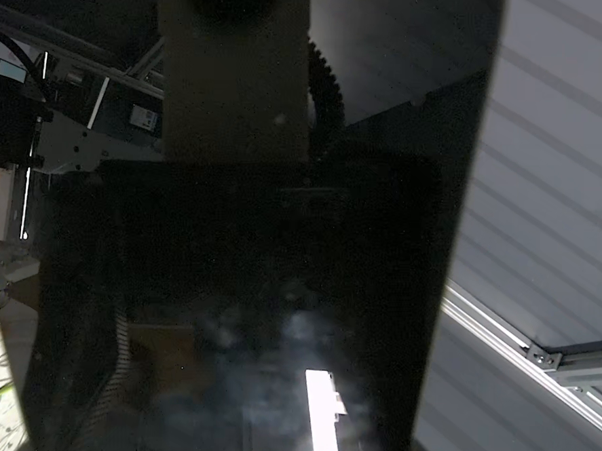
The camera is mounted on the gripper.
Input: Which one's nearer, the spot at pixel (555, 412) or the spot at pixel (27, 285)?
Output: The spot at pixel (27, 285) is nearer the lens.
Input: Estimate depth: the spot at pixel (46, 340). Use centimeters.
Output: The spot at pixel (46, 340) sits about 7.1 centimeters away.
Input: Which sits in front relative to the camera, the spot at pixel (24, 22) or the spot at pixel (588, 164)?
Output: The spot at pixel (24, 22) is in front.
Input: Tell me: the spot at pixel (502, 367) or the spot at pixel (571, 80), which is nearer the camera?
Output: The spot at pixel (571, 80) is in front.
